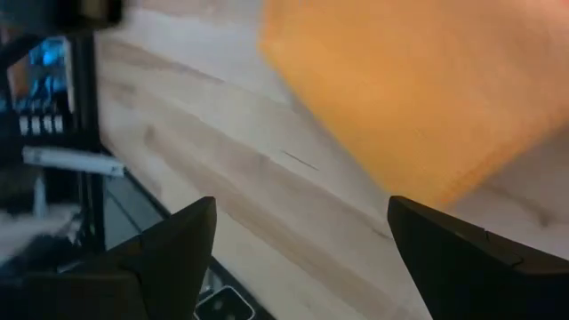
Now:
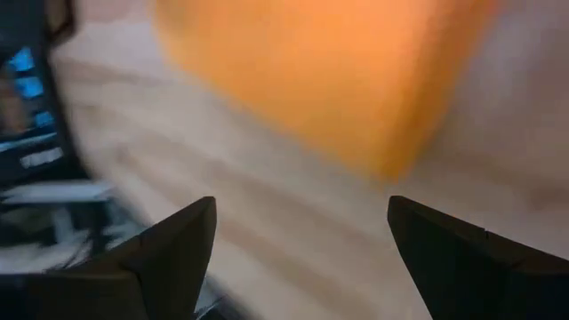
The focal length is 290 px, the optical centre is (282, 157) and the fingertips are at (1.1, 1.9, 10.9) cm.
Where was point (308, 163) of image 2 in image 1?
[354, 170]
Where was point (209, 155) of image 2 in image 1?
[252, 149]
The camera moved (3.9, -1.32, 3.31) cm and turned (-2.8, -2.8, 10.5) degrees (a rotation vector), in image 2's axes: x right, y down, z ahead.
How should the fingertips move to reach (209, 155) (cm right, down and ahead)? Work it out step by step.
Same point in image 1: (252, 149)
Lens distortion: small
Corrected for the turn = (252, 149) rotated by (2.8, 2.8, -10.5) degrees = (264, 139)
Shift in x = 264 - 209 = 55 px
Pixels from centre = 264 - 282 = -18 px
Depth = (focal length * move right - pixels from centre * move ahead) / shift = (290 * 3.9 - (-18) * 3.31) / 55 = (1131 - (-59.58)) / 55 = 1190.58 / 55 = 21.6 cm
Right of the camera = (x - centre x) * depth / focal length = (209 - 282) * 21.6 / 290 = -5.4 cm
Down from the camera = (y - centre y) * depth / focal length = (155 - 157) * 21.6 / 290 = -0.1 cm
From the fingertips = (right, down, depth) - fingertips = (-5.4, -0.1, 21.6) - (1.1, 1.9, 10.9) = (-6.5, -2.0, 10.7) cm
Between the fingers? no
